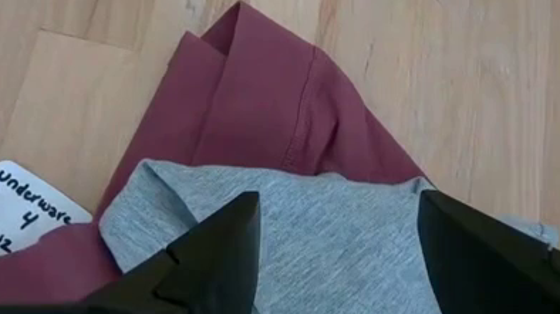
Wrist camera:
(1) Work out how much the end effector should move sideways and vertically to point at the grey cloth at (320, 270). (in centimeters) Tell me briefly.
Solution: Roughly 0 cm left and 5 cm down.
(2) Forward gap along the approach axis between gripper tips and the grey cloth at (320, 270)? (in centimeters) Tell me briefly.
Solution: About 4 cm, forward only.
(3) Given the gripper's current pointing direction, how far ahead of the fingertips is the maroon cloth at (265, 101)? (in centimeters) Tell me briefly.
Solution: 11 cm from the fingertips.
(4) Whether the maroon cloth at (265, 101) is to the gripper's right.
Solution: nope
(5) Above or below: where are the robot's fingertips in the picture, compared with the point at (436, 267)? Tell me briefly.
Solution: In the picture, the robot's fingertips are above the point at (436, 267).
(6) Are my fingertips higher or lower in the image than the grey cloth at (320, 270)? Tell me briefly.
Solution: The fingertips are higher in the image.
